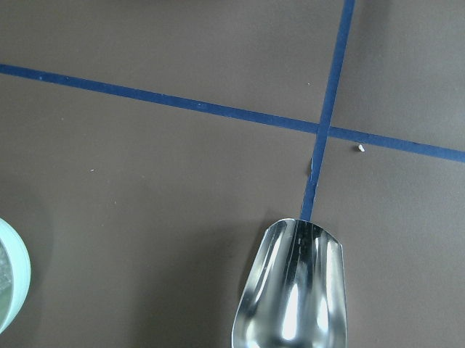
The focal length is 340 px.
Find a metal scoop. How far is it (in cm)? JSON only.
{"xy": [293, 301], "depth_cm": 29.3}
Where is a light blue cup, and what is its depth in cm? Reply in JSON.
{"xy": [15, 264], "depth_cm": 29.5}
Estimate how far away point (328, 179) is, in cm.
32.2
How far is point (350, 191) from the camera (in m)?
0.320
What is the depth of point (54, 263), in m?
0.336
